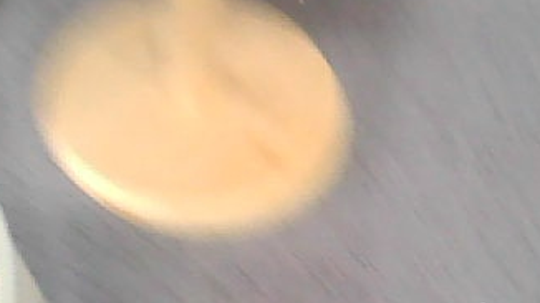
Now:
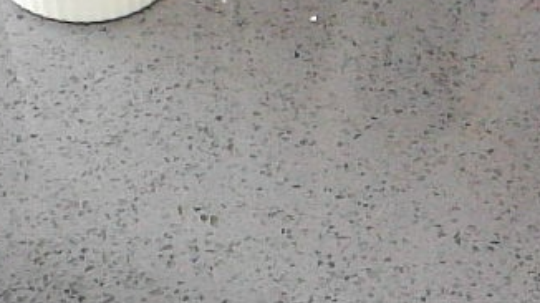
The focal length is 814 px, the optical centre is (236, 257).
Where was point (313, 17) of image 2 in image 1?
out of view
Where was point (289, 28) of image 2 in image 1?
out of view
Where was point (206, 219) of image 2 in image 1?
out of view
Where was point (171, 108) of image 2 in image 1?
out of view
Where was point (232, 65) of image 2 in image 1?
out of view
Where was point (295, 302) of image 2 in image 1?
out of view
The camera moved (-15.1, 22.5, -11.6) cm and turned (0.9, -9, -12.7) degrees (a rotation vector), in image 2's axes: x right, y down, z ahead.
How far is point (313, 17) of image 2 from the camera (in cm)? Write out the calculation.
In image 1: out of view, so can't triangulate
Depth by eye ≈ 34.4 cm
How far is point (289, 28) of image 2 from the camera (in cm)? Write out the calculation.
In image 1: out of view, so can't triangulate
Depth by eye ≈ 33.8 cm
